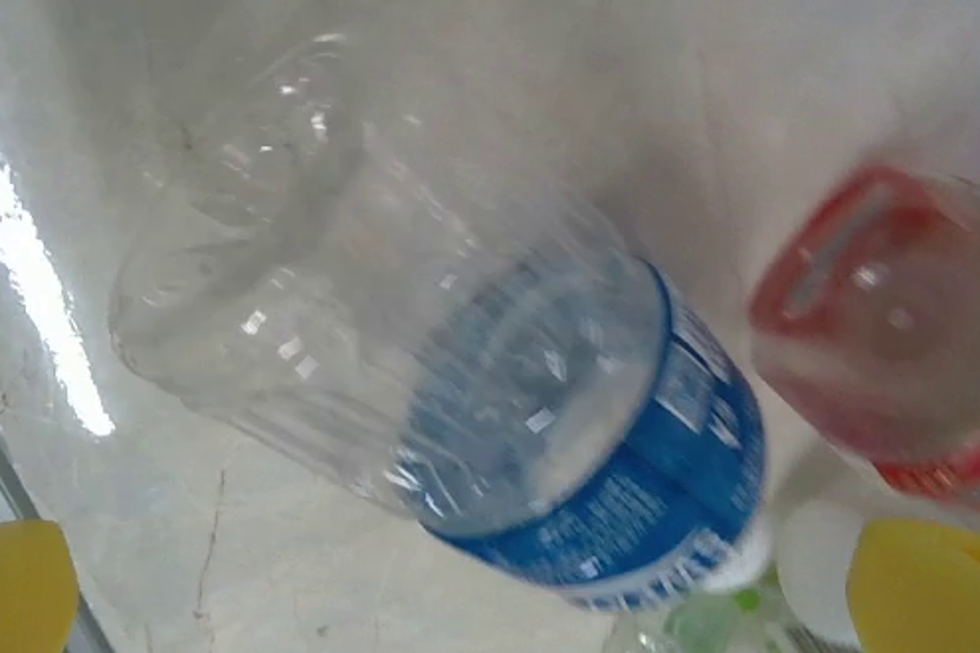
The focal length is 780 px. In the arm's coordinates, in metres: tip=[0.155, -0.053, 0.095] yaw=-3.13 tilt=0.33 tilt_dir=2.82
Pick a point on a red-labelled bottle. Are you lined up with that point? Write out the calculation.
Red-labelled bottle: at (941, 363)
Where the gripper would land: (330, 234)
Gap right in the image ≈ 0.111 m
Gap up in the image ≈ -0.021 m
Image right, in the arm's axes = (cos(yaw), sin(yaw)) = (cos(-3.13), sin(-3.13)) = (-1.000, -0.012)
Image up, in the arm's axes = (-sin(yaw), cos(yaw)) = (0.012, -1.000)
Move = gap right × image right + gap up × image up = 0.111 × (-1.000, -0.012) + (-0.021) × (0.012, -1.000) = (-0.111, 0.020) m
Goal = tip + move = (0.155, -0.053) + (-0.111, 0.020) = (0.044, -0.033) m
Distance to move = √((-0.111)² + 0.020²) = 0.113 m
Lined up (within 0.02 m)? 0.113 ≥ 0.02, so no
